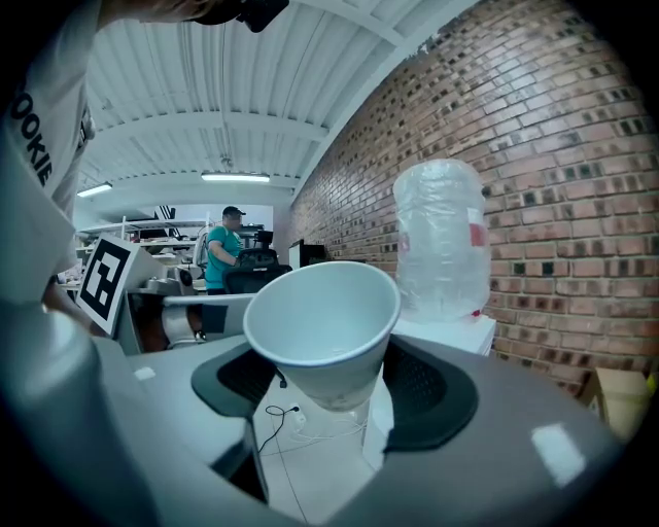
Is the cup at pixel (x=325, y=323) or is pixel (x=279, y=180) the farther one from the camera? Pixel (x=279, y=180)
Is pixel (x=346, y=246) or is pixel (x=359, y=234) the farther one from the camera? Pixel (x=346, y=246)
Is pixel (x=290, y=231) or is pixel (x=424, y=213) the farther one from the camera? Pixel (x=290, y=231)
